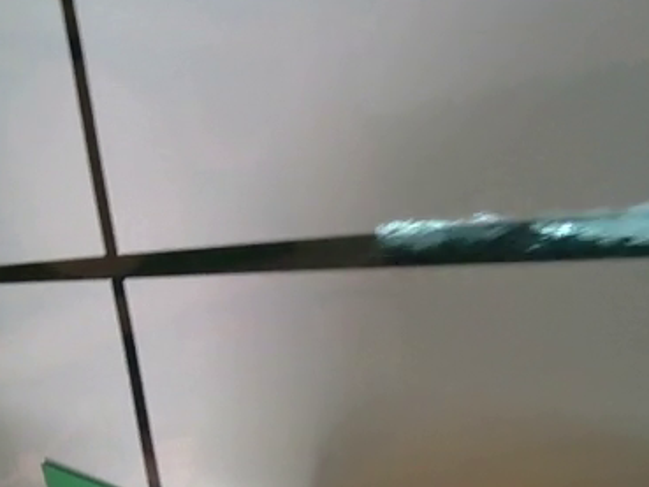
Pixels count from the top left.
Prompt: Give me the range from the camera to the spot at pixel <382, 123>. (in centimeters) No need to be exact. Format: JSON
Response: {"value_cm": 8}

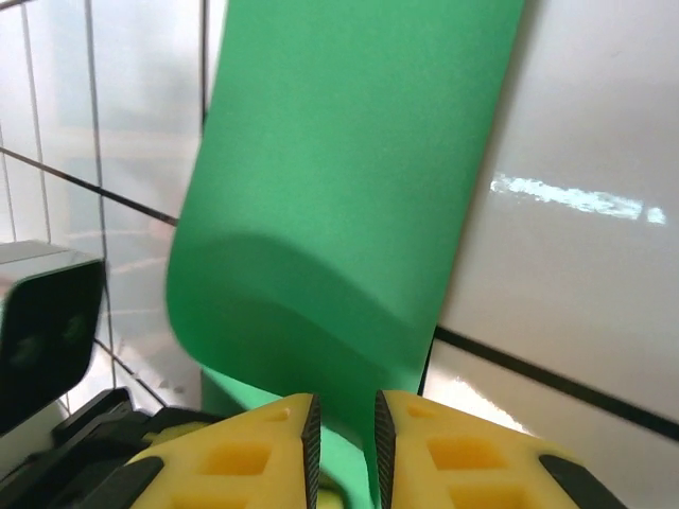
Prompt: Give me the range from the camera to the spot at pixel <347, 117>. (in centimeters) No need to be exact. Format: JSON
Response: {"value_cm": 11}

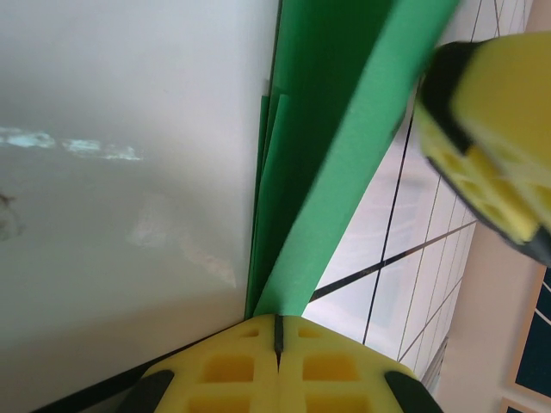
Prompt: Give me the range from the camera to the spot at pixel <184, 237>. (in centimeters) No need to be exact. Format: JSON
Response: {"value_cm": 7}

